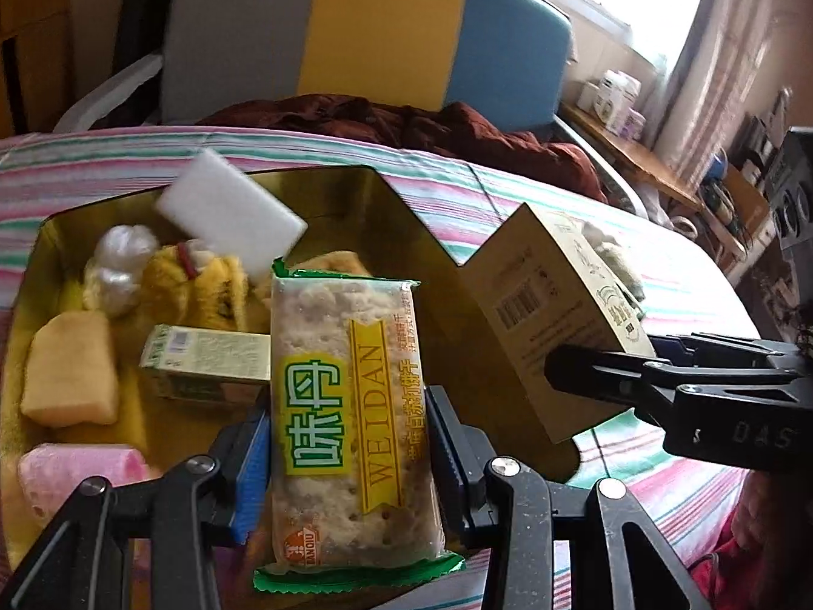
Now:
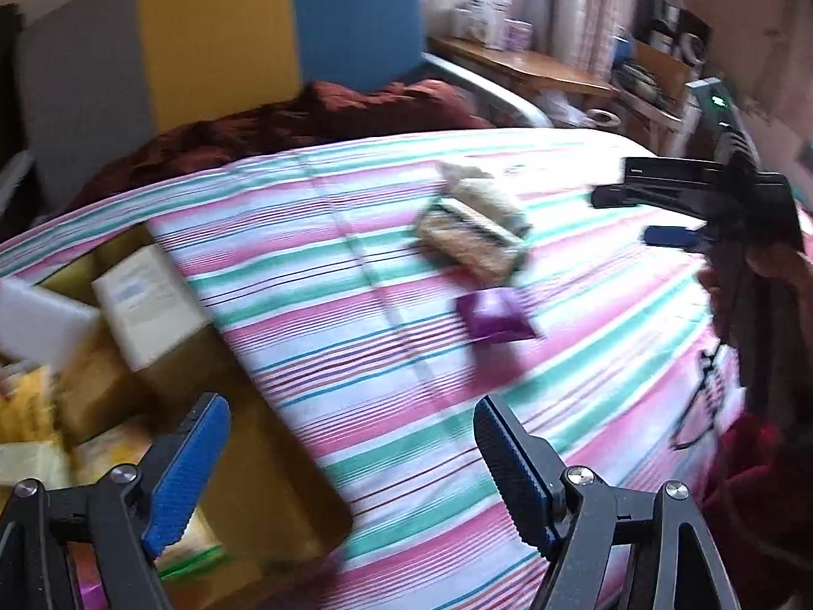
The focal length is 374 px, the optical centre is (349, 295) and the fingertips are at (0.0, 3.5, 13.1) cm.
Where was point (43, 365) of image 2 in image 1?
[232, 253]
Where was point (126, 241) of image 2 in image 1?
[335, 176]
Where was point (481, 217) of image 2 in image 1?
[618, 278]
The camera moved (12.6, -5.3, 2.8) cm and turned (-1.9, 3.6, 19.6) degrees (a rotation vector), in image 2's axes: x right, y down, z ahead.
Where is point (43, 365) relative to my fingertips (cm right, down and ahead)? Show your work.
Same point in image 1: (232, 253)
Lens distortion: too large to triangulate
Depth by eye ≈ 20.6 cm
Right of the camera ≈ -23.0 cm
Down from the camera ≈ 5.2 cm
Offset = (right, down, depth) - fingertips = (-23.0, 5.2, 20.6) - (0.0, 3.5, 13.1) = (-23.0, 1.7, 7.5) cm
Would closing now pinch that exact spot? no
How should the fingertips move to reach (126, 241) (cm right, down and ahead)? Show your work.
Same point in image 1: (335, 176)
Lens distortion: too large to triangulate
Depth by eye ≈ 27.0 cm
Right of the camera ≈ -18.7 cm
Down from the camera ≈ -4.5 cm
Offset = (right, down, depth) - fingertips = (-18.7, -4.5, 27.0) - (0.0, 3.5, 13.1) = (-18.7, -8.0, 13.9) cm
Would closing now pinch that exact spot? no
